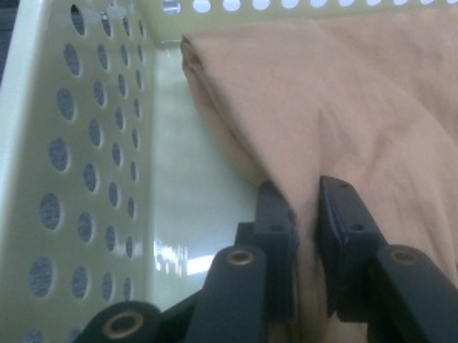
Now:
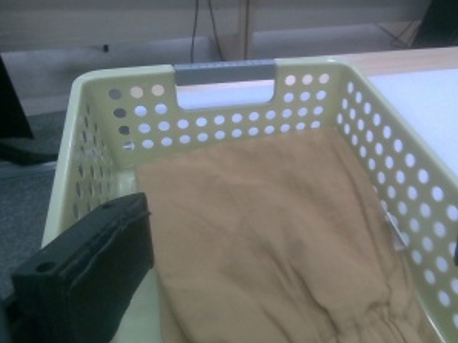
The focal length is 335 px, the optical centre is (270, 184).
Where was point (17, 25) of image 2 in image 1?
out of view
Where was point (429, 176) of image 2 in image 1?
out of view
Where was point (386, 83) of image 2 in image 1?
out of view
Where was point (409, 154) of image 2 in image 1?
out of view
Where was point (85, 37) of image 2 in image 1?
out of view
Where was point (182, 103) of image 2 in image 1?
out of view
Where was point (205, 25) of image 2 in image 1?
out of view
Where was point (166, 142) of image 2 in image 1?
[231, 5]
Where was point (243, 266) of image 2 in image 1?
hidden
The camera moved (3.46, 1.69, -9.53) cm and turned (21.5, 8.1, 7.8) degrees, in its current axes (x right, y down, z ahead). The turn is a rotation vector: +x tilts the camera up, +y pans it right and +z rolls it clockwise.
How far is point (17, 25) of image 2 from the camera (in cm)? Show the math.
Same point in image 1: out of view, so can't triangulate
Estimated depth ≈ 112.8 cm
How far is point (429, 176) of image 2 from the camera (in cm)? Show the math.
Same point in image 1: out of view, so can't triangulate
Estimated depth ≈ 20.4 cm
